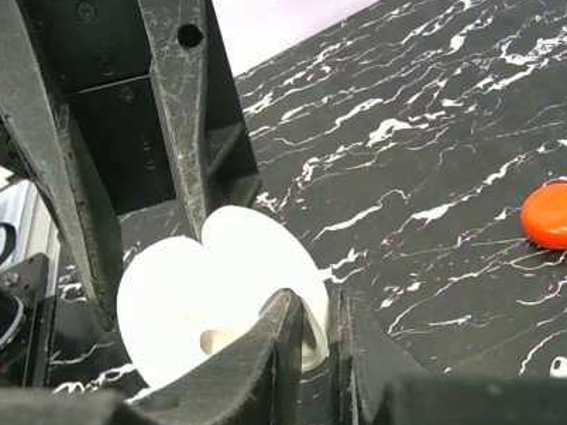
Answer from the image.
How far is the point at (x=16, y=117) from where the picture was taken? Approximately 6.8 inches.
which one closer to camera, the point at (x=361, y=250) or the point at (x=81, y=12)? The point at (x=81, y=12).
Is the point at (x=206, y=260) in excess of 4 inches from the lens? Yes.
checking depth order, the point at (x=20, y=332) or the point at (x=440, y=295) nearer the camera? The point at (x=440, y=295).
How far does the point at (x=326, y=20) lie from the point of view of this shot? Approximately 28.4 inches.
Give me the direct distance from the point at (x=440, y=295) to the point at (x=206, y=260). Approximately 10.0 inches.
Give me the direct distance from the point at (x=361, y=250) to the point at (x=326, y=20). Approximately 16.0 inches.
